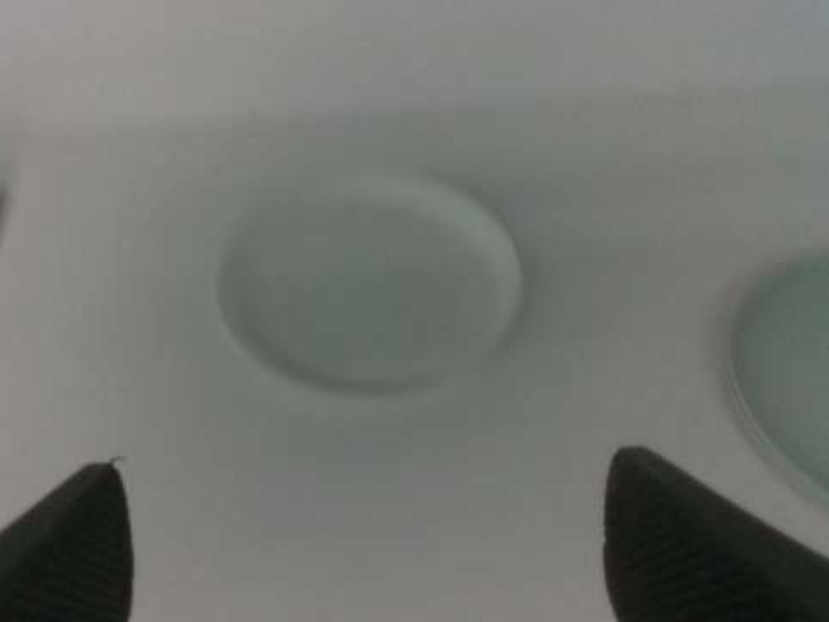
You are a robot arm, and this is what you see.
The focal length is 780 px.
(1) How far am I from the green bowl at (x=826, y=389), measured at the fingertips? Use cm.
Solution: approximately 39.7 cm
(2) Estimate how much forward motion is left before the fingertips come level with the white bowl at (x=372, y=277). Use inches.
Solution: approximately 14.2 in
